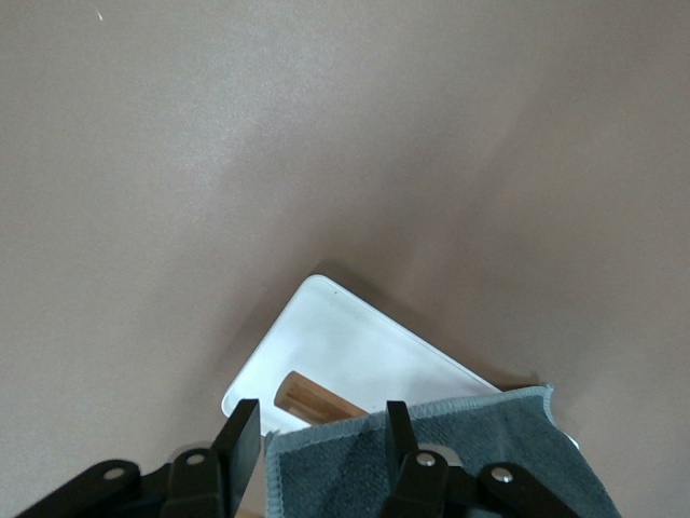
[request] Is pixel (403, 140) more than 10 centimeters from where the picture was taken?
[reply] Yep
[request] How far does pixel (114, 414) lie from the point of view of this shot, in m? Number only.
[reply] 0.258
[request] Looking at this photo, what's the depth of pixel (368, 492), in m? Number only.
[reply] 0.150
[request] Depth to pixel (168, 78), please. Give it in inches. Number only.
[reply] 8.8
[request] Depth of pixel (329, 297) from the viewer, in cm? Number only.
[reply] 25.8
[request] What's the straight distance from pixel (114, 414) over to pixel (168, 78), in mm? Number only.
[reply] 202
